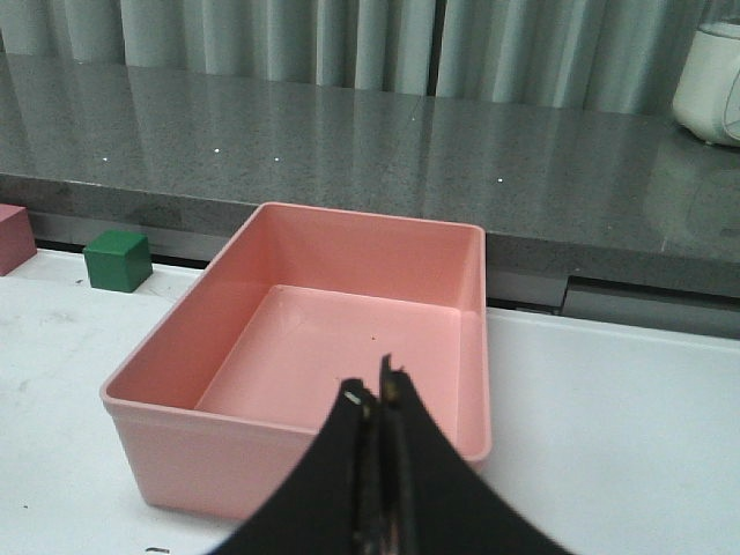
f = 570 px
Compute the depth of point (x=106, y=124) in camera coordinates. ~85.0 cm
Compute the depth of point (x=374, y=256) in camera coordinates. ~61.2 cm
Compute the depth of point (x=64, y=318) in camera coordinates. ~58.5 cm
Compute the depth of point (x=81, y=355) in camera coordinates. ~53.7 cm
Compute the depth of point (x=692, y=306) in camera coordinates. ~60.7 cm
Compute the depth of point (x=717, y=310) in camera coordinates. ~60.3 cm
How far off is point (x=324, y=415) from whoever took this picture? ~47.7 cm
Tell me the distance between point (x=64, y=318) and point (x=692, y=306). ~65.2 cm
